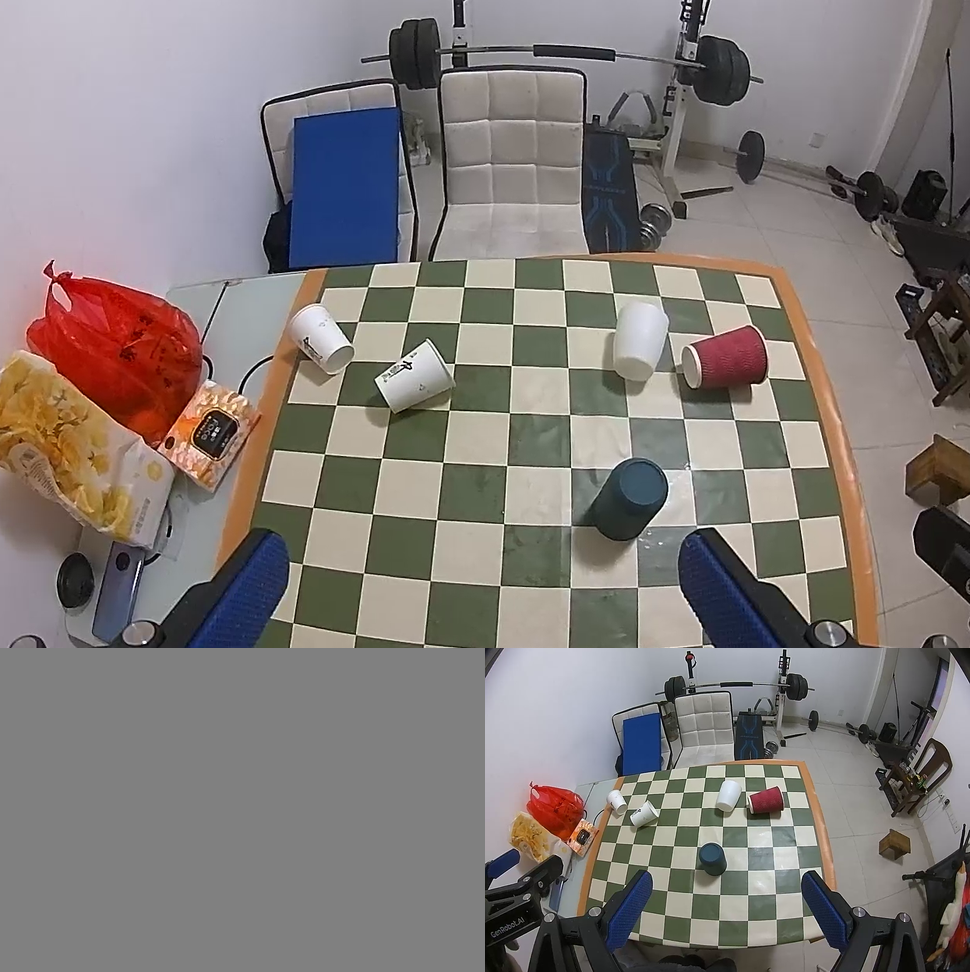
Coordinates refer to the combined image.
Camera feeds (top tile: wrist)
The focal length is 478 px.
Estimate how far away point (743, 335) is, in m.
0.578
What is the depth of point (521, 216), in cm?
130.9
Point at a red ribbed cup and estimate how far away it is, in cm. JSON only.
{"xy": [723, 357], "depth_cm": 57.8}
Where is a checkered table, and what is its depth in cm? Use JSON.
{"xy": [478, 609], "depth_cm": 49.2}
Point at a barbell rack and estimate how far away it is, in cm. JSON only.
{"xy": [555, 52], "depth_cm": 157.2}
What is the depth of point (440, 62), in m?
1.612
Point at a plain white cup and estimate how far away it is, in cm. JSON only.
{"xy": [638, 339], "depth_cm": 60.3}
